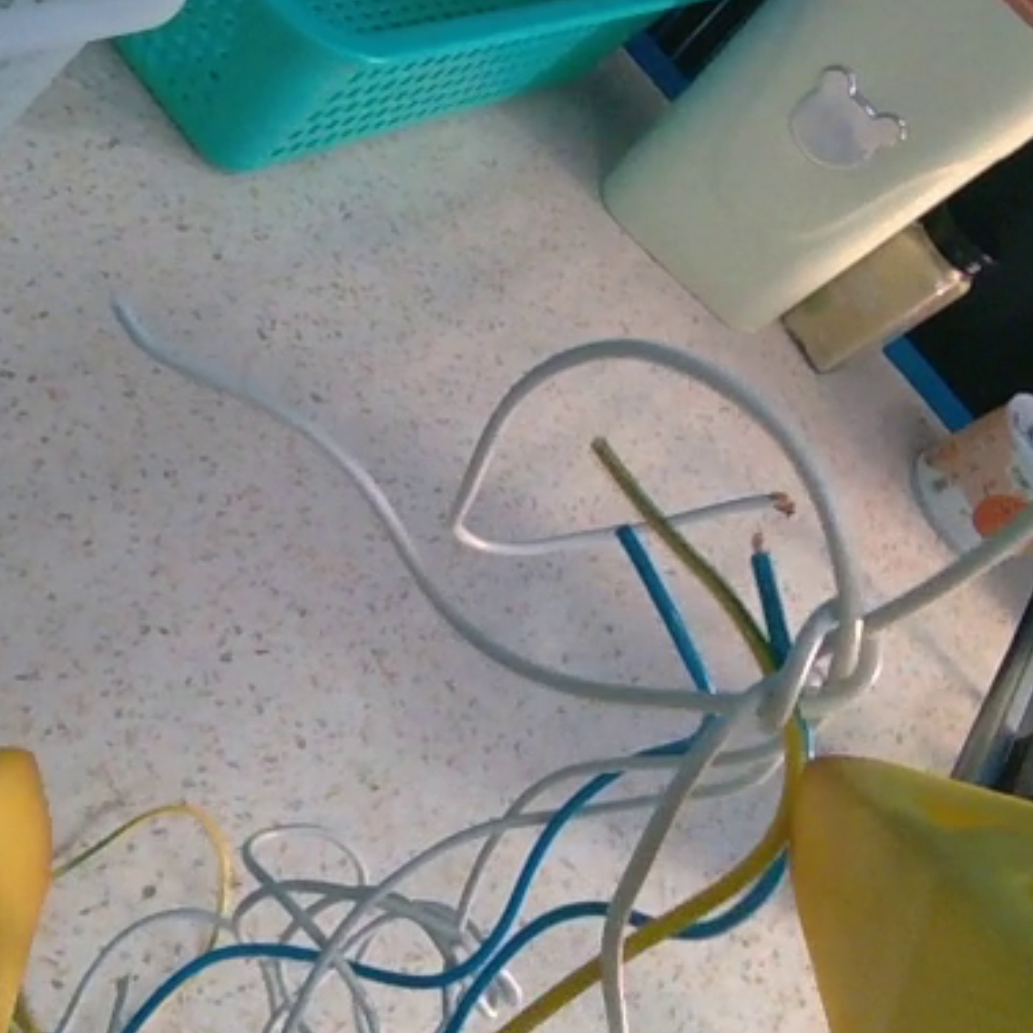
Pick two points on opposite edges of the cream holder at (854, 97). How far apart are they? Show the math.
Actual size ≈ 12.2 cm
Edge pixels: (760, 11), (947, 199)
Apparent size = √((947 - 760)² + (199 - 11)²) = 265 px
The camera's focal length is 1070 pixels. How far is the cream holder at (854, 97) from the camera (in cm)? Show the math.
Distance = focal length × actual size / apparent size = 1070 × 12.2 / 265 = 49.3 cm
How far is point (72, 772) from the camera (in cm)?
28.5
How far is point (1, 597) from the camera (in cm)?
30.0
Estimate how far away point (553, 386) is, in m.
0.47
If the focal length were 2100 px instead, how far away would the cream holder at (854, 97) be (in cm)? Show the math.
Distance = focal length × actual size / apparent size = 2100 × 12.2 / 265 = 96.7 cm
